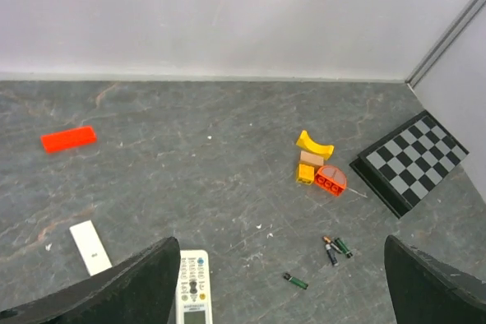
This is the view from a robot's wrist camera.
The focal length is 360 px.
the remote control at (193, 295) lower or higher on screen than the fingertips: lower
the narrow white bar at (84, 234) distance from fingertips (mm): 445
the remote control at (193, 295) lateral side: left
